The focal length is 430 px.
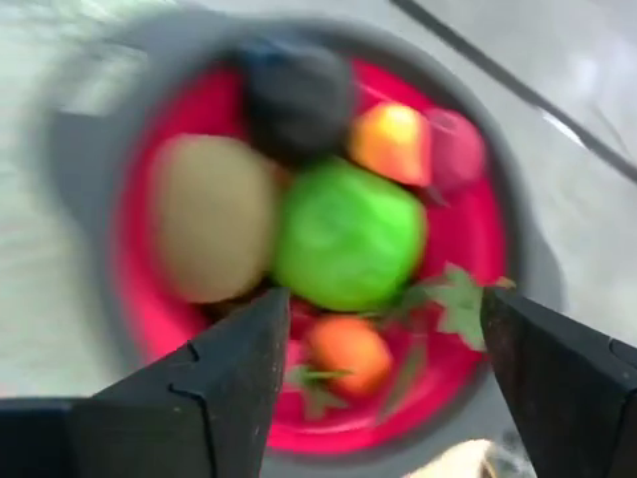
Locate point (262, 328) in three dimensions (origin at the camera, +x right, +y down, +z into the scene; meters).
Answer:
(-0.011, 0.017, 0.085)

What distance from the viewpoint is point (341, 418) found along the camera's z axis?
18.6cm

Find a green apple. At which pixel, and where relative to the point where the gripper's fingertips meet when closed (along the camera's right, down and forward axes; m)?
(347, 234), offset (-0.007, -0.020, 0.079)

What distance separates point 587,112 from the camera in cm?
173.9

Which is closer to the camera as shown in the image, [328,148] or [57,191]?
[57,191]

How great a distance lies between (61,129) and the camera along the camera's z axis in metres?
0.16

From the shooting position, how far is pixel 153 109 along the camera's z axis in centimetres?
17.2

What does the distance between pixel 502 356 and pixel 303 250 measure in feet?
0.36

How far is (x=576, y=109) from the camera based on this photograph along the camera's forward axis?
1.72 metres

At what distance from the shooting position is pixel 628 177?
1.76 m

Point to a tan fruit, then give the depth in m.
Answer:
[215, 217], 0.172 m

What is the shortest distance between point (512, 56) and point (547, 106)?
9.70 inches

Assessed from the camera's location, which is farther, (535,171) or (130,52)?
(535,171)

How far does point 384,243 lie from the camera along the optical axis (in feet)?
0.63

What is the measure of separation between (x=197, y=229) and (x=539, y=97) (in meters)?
1.86

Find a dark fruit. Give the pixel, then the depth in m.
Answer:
(293, 93), 0.168 m

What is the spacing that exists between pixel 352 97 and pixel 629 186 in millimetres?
2071

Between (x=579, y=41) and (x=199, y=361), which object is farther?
(x=579, y=41)

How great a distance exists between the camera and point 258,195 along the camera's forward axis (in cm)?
17.9

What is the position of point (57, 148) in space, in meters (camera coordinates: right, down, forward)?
(-0.091, -0.032, 0.158)
